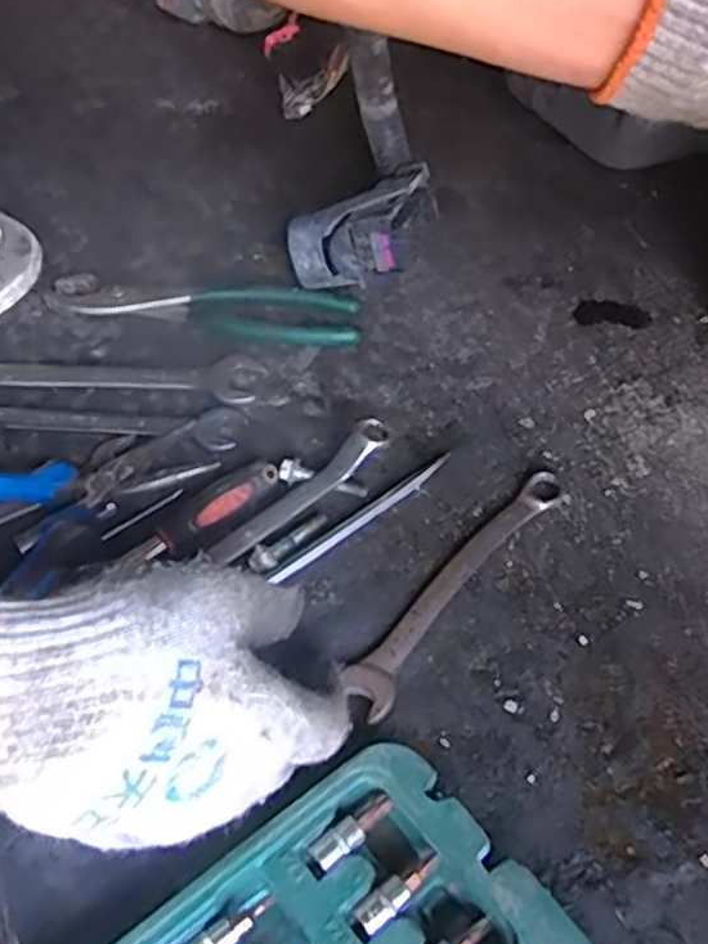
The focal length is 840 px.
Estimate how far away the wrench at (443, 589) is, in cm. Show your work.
Edge pixels: (560, 484), (357, 698)
True size parallel to the image plane ≈ 13.9 cm
Apparent size = √((560 − 357)² + (698 − 484)²) = 295 px
Depth = focal length × true size ÷ apparent size = 840 × 13.9 ÷ 295 = 39.6 cm
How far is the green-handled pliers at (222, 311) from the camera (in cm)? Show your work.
Edge pixels: (46, 295), (357, 327)
True size parallel to the image plane ≈ 19.5 cm
Apparent size = √((357 − 46)² + (327 − 295)²) = 313 px
Depth = focal length × true size ÷ apparent size = 840 × 19.5 ÷ 313 = 52.3 cm
